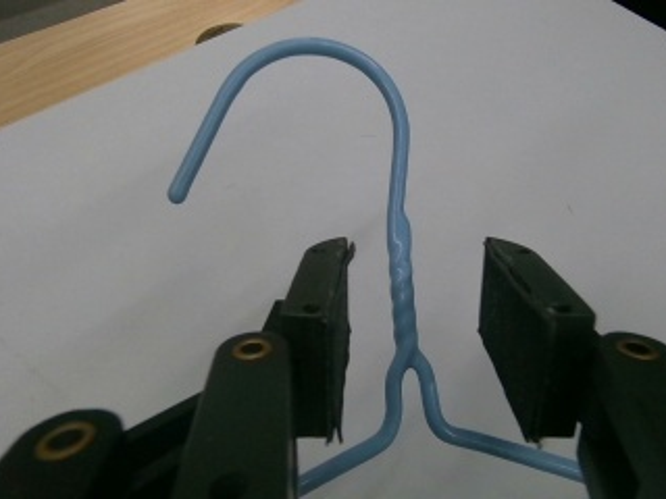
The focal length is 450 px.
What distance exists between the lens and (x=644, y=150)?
0.809ft

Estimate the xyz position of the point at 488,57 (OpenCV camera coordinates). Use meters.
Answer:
(0.100, -0.124, 0.284)

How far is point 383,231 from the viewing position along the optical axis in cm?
21.0

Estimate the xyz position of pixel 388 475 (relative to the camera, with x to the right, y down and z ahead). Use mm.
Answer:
(20, 79, 157)

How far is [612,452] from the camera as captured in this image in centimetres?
6.1

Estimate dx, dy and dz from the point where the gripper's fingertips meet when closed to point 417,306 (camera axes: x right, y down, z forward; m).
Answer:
(0.017, 0.017, 0.079)

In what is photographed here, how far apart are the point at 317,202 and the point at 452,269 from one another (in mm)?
71

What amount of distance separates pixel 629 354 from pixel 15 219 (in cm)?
23.1

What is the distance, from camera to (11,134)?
22.9 centimetres

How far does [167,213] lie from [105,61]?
14.4 cm

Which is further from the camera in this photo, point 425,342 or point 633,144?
point 633,144

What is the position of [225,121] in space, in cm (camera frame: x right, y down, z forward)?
(-5.6, -6.7, 24.2)

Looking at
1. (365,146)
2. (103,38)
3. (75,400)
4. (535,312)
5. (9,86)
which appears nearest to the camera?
(535,312)

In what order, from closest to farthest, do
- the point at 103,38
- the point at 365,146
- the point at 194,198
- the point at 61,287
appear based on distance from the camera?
the point at 61,287
the point at 194,198
the point at 365,146
the point at 103,38

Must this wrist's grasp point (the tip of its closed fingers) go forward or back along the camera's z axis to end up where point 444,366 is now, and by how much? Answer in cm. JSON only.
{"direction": "forward", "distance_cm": 6.6}

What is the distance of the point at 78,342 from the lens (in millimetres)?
178

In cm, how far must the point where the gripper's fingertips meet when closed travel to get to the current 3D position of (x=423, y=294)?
8.5

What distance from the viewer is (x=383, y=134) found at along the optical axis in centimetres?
24.3

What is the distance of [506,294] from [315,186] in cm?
14.7

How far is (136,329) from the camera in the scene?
0.18 meters

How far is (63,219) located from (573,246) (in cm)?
23.5

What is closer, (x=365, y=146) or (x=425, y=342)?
(x=425, y=342)

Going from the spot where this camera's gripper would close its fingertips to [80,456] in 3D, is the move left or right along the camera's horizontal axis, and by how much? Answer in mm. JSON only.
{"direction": "left", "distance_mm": 48}

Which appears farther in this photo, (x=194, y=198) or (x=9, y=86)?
(x=9, y=86)

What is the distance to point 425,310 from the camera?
0.625ft

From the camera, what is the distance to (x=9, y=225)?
8.00 inches
